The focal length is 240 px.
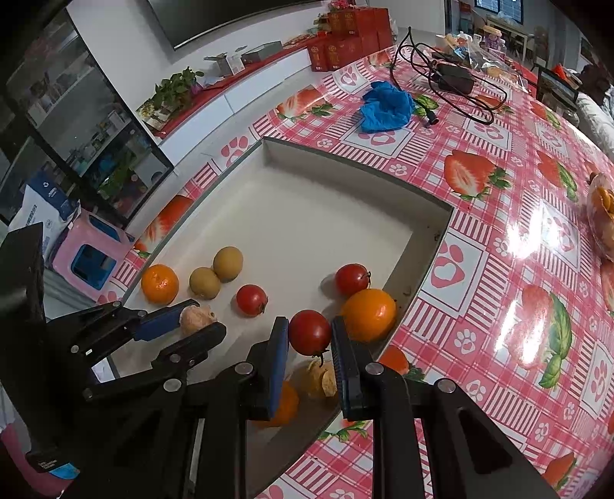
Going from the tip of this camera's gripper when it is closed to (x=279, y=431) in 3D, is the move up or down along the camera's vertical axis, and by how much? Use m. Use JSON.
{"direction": "down", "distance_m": 0.085}

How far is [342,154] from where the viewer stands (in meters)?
0.246

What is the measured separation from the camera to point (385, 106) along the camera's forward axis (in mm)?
262

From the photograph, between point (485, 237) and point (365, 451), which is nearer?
point (365, 451)

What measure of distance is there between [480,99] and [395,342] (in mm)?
443

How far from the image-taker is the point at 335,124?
275 millimetres

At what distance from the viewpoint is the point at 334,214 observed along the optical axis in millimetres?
208

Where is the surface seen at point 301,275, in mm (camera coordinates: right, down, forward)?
(-6, 10, 188)

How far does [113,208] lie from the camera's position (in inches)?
39.94

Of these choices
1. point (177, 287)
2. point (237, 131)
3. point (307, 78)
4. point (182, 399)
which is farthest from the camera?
point (307, 78)

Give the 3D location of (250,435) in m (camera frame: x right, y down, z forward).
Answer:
(-0.044, 0.130, 0.139)

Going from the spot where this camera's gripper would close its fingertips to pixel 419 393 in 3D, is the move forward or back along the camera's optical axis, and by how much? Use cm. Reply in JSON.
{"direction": "back", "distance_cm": 6.2}

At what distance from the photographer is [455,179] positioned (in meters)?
0.200

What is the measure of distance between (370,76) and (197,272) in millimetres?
429

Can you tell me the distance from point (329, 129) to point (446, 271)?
0.741 ft

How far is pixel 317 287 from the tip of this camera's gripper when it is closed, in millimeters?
55

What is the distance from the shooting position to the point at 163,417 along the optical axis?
1.91 inches

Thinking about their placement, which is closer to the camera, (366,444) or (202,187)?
(366,444)

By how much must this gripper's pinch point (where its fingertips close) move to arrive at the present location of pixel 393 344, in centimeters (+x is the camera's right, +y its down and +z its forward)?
(5.9, 2.2, 2.4)

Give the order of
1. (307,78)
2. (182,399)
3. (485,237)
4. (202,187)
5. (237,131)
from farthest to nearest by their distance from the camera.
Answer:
(307,78), (237,131), (202,187), (485,237), (182,399)

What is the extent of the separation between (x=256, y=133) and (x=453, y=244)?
252 mm

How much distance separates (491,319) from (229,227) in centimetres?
25.2

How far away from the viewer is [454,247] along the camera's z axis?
6.78 inches

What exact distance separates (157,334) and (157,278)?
0.205ft

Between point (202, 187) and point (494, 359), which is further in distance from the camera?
point (202, 187)

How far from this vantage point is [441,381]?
0.065 meters

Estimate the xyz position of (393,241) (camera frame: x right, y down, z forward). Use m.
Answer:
(0.069, -0.017, 0.185)
